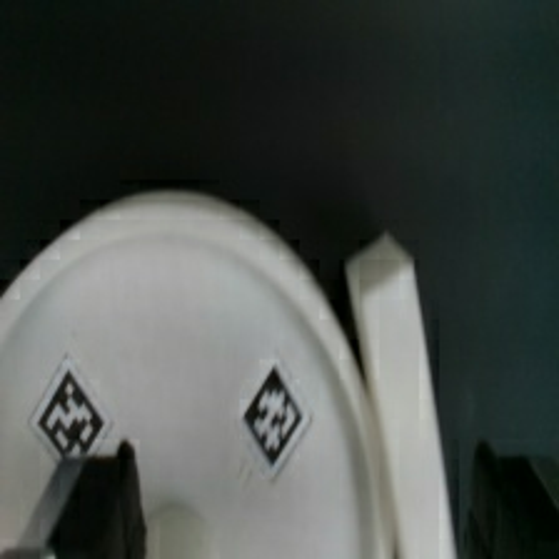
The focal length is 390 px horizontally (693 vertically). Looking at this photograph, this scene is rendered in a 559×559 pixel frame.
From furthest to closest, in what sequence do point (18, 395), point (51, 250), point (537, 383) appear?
point (537, 383) > point (18, 395) > point (51, 250)

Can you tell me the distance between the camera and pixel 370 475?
0.596 feet

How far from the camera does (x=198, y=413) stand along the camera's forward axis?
179 millimetres

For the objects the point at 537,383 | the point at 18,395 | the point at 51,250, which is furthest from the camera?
the point at 537,383

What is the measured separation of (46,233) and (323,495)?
0.139 m

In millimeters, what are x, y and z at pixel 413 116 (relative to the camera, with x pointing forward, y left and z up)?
(170, -56, 38)

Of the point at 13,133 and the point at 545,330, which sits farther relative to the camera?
the point at 545,330

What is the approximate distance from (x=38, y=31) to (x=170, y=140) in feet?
0.180

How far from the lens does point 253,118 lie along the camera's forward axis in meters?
0.165

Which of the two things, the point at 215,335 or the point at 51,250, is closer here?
the point at 51,250

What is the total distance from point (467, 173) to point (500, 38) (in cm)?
3.4

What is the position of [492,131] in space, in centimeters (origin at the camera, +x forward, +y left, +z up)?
(17.4, -9.2, 3.6)

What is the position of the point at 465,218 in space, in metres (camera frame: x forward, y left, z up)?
(0.179, -0.082, 0.014)

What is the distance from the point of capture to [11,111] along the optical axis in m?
0.158

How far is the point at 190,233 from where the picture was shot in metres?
0.155

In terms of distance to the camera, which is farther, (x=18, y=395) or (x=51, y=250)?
(x=18, y=395)

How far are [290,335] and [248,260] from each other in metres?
0.031

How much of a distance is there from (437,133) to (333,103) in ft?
0.154

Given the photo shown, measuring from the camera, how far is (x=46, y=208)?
16.4 cm

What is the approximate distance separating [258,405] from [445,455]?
3.71 inches

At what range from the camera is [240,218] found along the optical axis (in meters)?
0.160

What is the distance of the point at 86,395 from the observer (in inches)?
6.83

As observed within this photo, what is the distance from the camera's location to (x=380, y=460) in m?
0.174
